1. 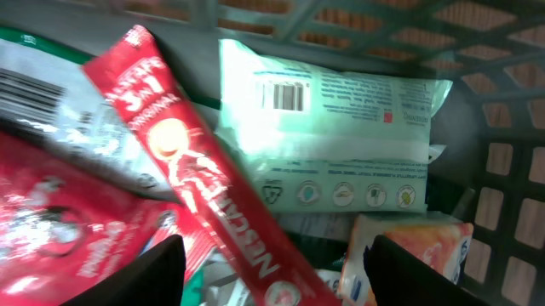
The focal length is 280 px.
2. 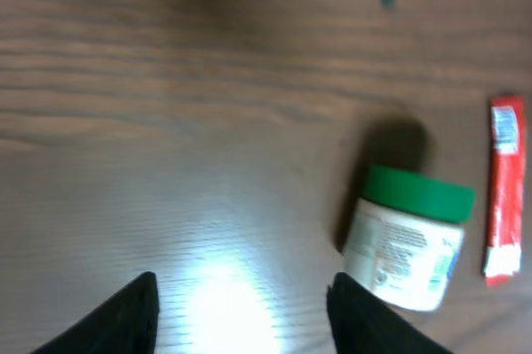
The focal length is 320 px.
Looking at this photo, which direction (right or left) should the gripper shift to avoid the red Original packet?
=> left
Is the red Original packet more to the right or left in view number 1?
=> left
